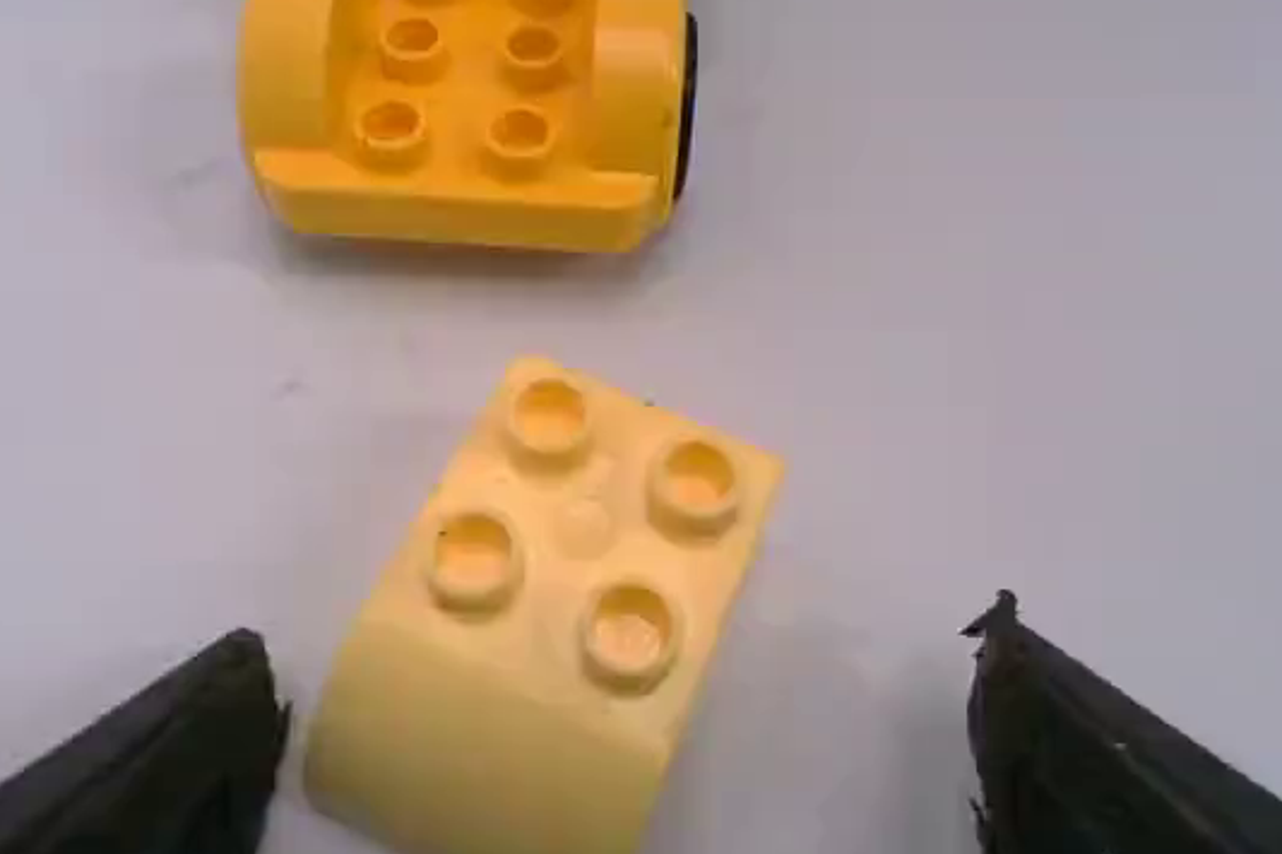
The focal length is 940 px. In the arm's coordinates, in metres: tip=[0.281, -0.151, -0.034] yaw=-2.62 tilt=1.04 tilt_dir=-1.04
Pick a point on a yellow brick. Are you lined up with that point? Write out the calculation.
Yellow brick: pixel (513, 689)
Going straight down, the gripper lands at: (626, 679)
Offset right in the picture: about -0.010 m
Offset up in the picture: about -0.003 m
Picture right, in the arm's axes = (cos(yaw), sin(yaw)) = (cos(-2.62), sin(-2.62)) = (-0.867, -0.498)
Picture up, in the arm's axes = (-sin(yaw), cos(yaw)) = (0.498, -0.867)
Move = offset right * picture right + offset up * picture up = -0.010 * (-0.867, -0.498) + (-0.003) * (0.498, -0.867) = (0.007, 0.008) m
Goal = tip + move = (0.281, -0.151) + (0.007, 0.008) = (0.288, -0.143) m
Distance to move = sqrt(0.007^2 + 0.008^2) = 0.011 m
Lined up (within 0.02 m)? 0.011 < 0.02, so yes
